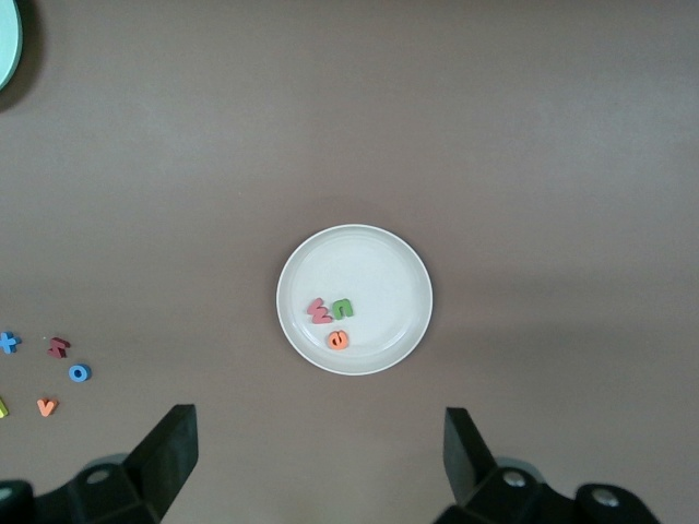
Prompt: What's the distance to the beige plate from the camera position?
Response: The picture puts the beige plate at a depth of 547 mm.

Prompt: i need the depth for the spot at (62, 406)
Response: The distance from the camera to the spot at (62, 406) is 595 mm.

